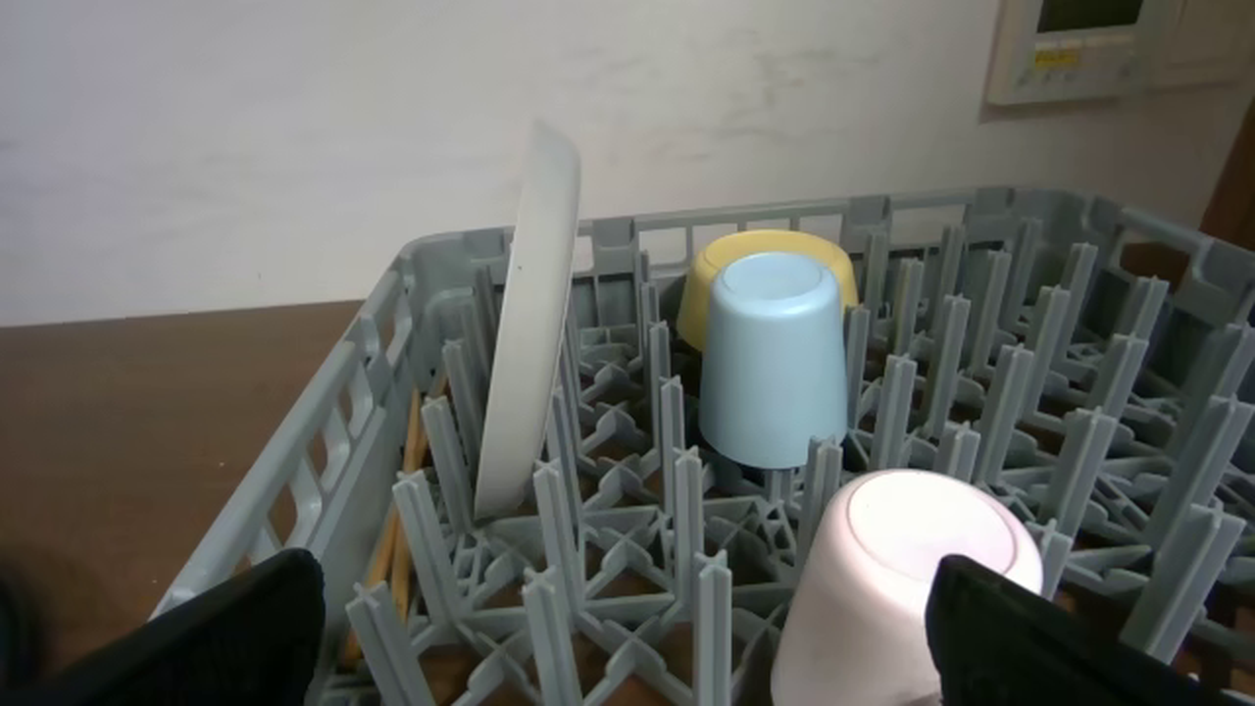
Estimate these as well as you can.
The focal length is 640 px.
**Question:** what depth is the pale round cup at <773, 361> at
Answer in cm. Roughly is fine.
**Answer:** It's 28 centimetres away.

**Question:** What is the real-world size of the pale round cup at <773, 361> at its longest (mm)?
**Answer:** That's around 102 millimetres.

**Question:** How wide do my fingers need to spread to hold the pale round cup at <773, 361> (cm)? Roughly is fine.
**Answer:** Just about 6 centimetres.

